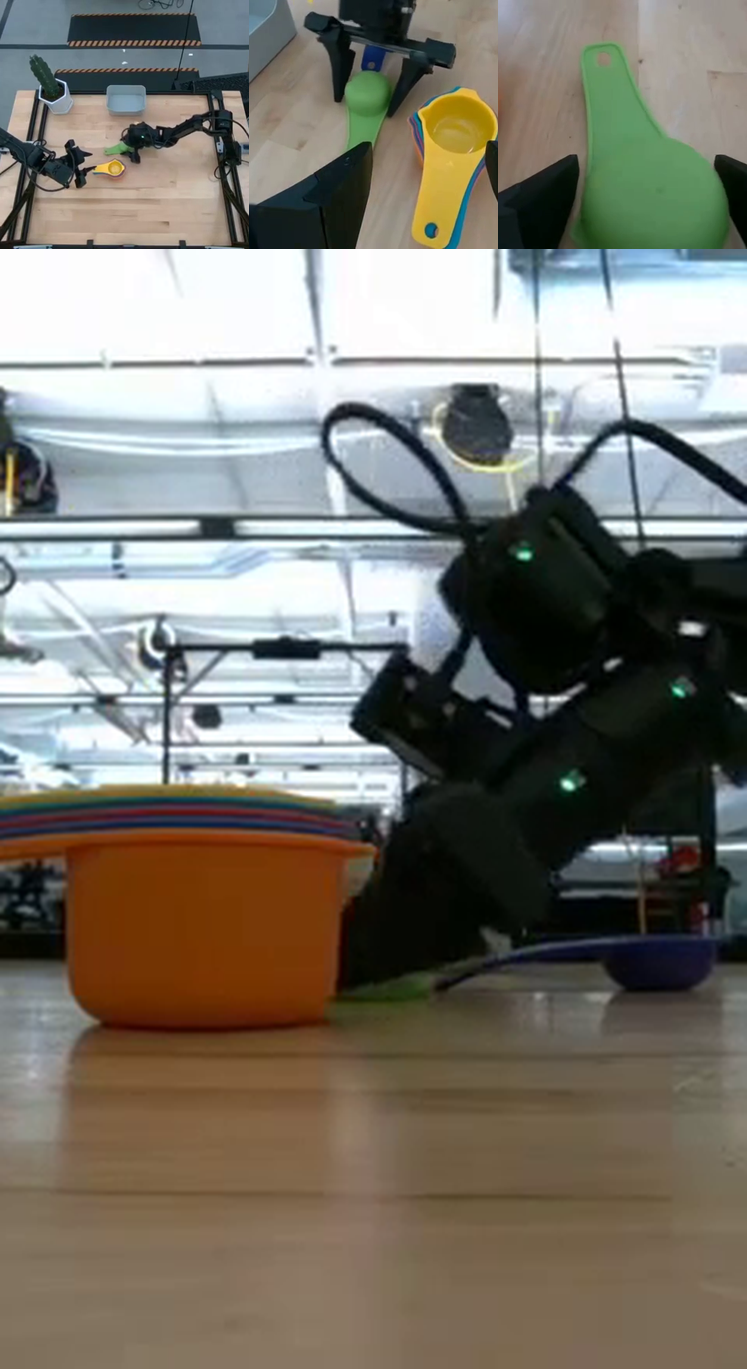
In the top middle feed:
the dark blue cup near x=373, y=56 left/right from fingers (millimeters): left 59
the dark blue cup near x=373, y=56 forward separation from the jaw tips along the tool axis (millimeters): 263
in-hand camera vertical offset from the gripper axis to the dark blue cup near x=373, y=56 (millimeters): up 10
